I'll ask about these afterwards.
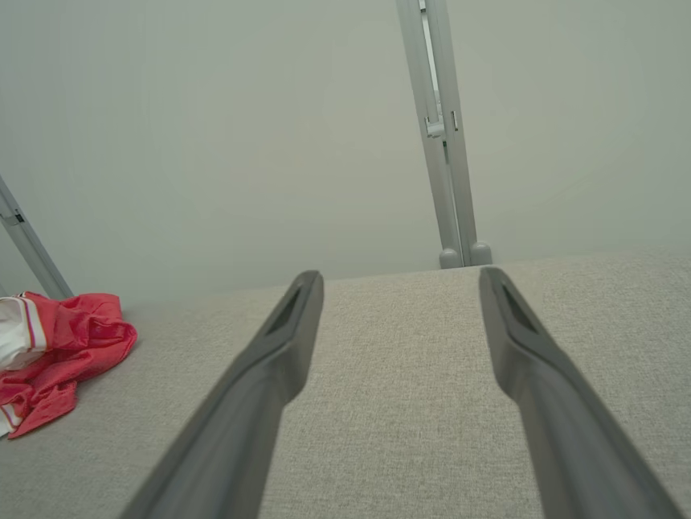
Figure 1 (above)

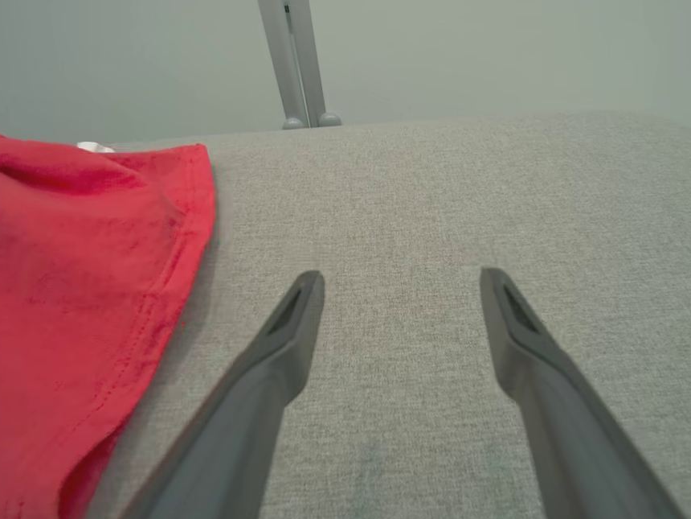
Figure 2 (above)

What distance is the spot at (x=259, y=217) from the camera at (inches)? around 10.6 inches
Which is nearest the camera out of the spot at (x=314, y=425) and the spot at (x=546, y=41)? the spot at (x=314, y=425)
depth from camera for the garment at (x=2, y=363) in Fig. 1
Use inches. around 15.4 inches
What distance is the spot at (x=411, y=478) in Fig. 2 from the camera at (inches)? around 5.9 inches
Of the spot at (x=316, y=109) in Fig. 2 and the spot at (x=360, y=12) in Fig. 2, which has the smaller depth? the spot at (x=360, y=12) in Fig. 2
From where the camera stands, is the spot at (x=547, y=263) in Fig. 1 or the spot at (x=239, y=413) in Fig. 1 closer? the spot at (x=239, y=413) in Fig. 1
